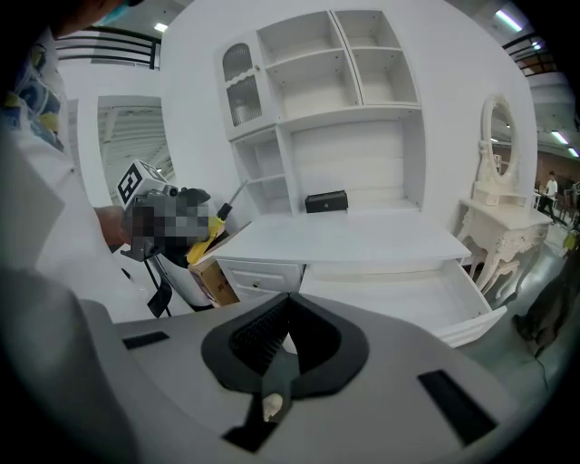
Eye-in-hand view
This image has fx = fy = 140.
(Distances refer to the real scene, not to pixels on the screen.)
Going straight from point (211,233) to point (268,265) covers 32.4 centimetres.
Of point (215,161) and the drawer at (408,294), the more distant from the viewpoint is point (215,161).
Taking point (268,265) as the reference, point (179,279) is farther away by 32.4 centimetres.
The distance from the camera to point (210,174) is 111.3 centimetres.
Of point (194,183) and point (211,233), nearest the camera position is point (211,233).
